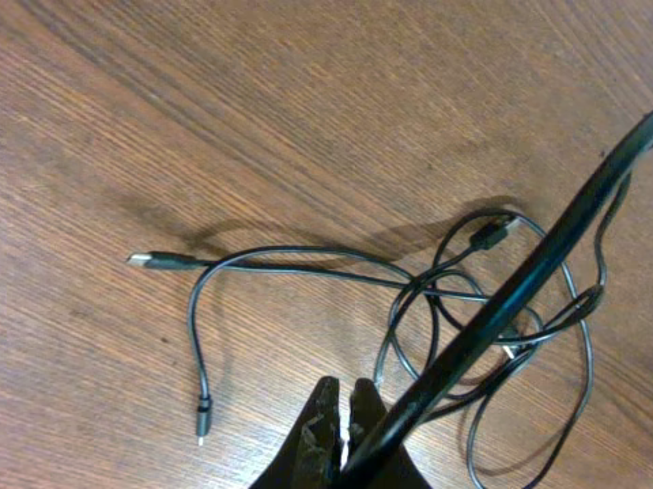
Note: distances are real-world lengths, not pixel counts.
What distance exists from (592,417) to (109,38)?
36.6cm

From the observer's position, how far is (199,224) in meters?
0.211

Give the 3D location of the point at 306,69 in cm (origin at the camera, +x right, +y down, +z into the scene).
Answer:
(-0.9, -8.4, 21.3)

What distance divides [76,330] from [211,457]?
0.302ft

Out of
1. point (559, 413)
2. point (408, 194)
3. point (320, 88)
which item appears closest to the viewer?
point (320, 88)

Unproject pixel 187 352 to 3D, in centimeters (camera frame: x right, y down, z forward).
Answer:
(-6.7, 5.3, 21.9)

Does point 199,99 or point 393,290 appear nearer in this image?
point 199,99

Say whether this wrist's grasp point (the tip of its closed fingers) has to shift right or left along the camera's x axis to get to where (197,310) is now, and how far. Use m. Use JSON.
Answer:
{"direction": "left", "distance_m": 0.067}

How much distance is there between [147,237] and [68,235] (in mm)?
31

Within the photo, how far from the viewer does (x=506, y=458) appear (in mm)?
284

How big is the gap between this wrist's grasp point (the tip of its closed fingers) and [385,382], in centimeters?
16.4

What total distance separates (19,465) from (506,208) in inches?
10.93

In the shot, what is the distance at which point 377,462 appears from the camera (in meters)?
0.061

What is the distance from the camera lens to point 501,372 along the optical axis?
0.886 feet

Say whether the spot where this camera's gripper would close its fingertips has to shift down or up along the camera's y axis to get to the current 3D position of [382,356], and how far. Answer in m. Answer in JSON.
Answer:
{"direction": "down", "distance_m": 0.029}

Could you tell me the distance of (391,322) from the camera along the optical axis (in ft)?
0.803

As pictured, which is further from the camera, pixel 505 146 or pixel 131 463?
pixel 505 146

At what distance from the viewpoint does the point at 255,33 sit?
8.05 inches

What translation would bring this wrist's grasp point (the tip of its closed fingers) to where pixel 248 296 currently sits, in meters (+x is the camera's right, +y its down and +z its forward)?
(-0.044, -0.008, 0.128)

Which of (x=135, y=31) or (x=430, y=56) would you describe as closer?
(x=135, y=31)

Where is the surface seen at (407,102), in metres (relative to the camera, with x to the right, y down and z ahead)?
(0.042, -0.074, 0.228)

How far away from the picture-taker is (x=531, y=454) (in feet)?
0.946

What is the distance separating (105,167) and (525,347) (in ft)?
0.832

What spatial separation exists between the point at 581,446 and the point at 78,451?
0.314 meters

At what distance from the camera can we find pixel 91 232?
200mm

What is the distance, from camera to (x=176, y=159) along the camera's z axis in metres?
0.204

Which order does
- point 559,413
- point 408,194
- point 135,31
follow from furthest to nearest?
point 559,413, point 408,194, point 135,31
